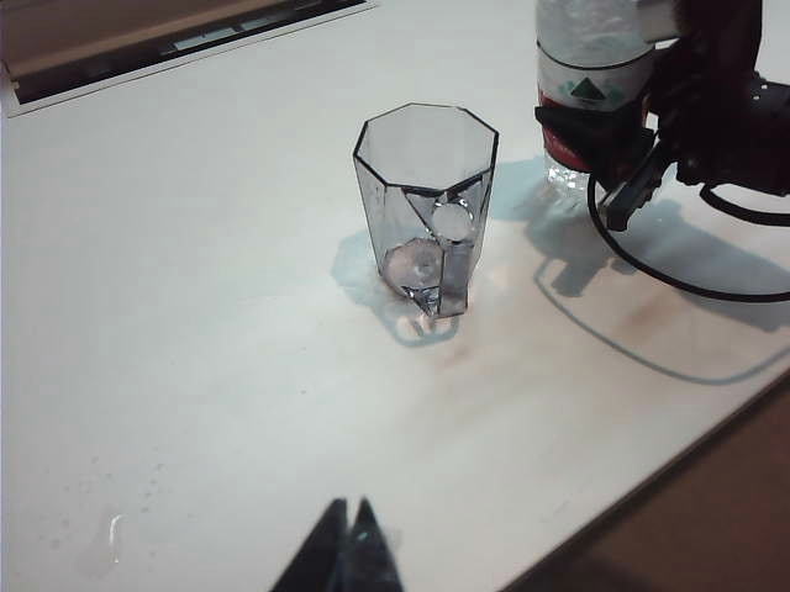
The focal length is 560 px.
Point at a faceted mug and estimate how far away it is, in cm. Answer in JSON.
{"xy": [425, 210], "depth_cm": 28.3}
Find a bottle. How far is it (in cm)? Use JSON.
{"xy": [591, 74], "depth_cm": 31.9}
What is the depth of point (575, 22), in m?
0.305
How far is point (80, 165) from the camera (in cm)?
46.8
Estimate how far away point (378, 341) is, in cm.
35.2
